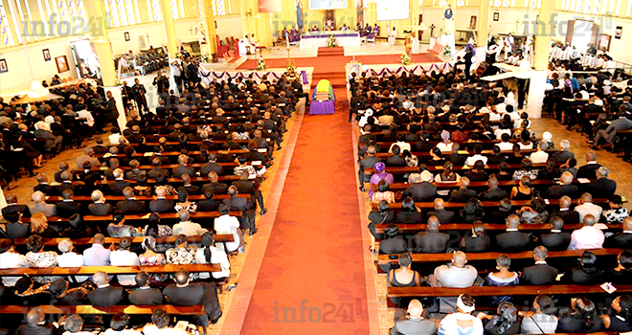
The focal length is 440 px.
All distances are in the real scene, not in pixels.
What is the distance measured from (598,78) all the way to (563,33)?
39.9 ft

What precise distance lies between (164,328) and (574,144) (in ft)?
39.8

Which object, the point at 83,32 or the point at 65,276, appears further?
the point at 83,32

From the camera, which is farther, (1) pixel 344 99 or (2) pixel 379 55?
(2) pixel 379 55

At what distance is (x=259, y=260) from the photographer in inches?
300

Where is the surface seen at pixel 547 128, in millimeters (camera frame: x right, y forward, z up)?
(7429, 14234, 1246)

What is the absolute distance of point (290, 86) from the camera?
17.0 meters

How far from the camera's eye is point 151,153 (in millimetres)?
10922

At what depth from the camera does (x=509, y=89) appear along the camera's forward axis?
57.3 feet

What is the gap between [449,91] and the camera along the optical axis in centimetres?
1453

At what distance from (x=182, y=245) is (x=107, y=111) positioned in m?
10.4

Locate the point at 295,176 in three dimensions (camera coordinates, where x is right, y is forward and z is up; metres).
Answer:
(-0.51, 11.02, -0.23)

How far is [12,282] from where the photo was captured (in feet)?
21.6

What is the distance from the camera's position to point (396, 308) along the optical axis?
5512mm

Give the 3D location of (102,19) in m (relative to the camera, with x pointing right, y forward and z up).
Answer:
(-7.01, 14.58, 4.87)

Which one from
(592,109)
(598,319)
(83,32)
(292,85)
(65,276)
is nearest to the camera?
(598,319)

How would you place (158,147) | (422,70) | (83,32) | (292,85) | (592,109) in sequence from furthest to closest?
(83,32) → (422,70) → (292,85) → (592,109) → (158,147)

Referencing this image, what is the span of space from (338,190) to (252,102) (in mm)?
6523

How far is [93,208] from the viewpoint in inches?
307

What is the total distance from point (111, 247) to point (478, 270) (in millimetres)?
5416

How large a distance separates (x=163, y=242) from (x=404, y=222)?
12.4 feet

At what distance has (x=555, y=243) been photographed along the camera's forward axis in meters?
6.22
